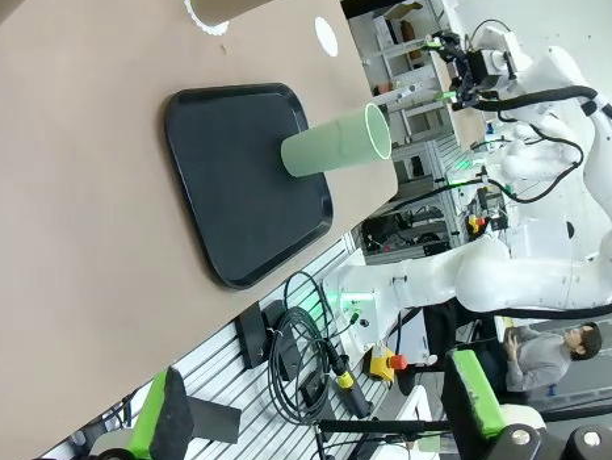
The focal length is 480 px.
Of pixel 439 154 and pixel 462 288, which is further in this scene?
pixel 439 154

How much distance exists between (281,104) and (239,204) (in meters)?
0.228

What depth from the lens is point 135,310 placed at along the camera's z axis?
0.463 m

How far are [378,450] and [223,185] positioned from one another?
29.59 inches

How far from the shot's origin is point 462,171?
256.8 cm

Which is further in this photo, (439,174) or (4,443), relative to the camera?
(439,174)

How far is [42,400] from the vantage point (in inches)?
13.87

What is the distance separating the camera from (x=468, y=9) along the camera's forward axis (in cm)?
448.7

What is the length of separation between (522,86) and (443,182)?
1691 mm

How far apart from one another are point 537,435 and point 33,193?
42.9cm

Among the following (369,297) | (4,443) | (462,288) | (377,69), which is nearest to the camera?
(4,443)

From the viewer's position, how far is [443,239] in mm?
2664

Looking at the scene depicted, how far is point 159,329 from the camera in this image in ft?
1.589

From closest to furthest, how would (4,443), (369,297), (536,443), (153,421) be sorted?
(536,443) < (153,421) < (4,443) < (369,297)

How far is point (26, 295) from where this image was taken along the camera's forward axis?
14.25 inches

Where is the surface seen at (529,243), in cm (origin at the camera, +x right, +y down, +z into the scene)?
(123.2, 7.6, 242.0)

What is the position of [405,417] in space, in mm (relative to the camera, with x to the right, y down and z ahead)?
(272, 505, 1202)

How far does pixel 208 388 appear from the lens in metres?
0.720

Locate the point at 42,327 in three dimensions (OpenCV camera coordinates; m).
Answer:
(-0.231, 0.087, 0.369)

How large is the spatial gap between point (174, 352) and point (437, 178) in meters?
2.205

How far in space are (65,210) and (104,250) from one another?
0.057 meters

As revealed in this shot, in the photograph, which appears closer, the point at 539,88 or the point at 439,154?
the point at 539,88

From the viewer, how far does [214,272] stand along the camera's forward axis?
57.4 centimetres
